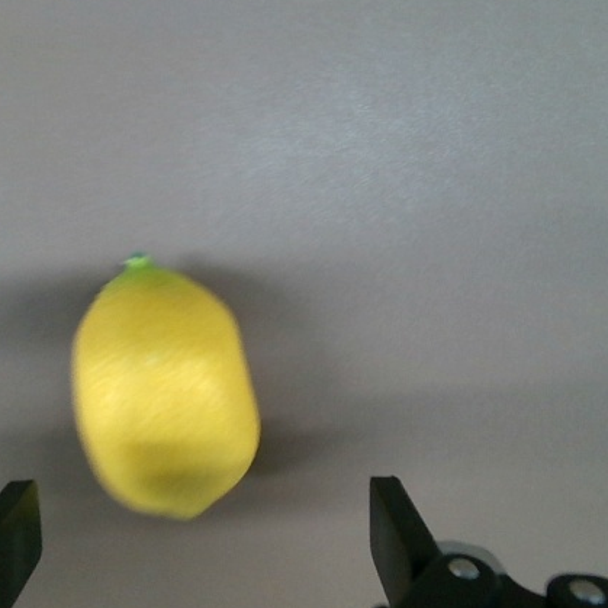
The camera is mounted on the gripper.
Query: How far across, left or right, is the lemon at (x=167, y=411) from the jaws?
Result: Looks like 13 mm left.
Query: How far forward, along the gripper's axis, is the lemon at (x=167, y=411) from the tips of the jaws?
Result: I'd say 17 mm.
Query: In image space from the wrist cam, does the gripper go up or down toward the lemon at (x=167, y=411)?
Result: Move up in the image.
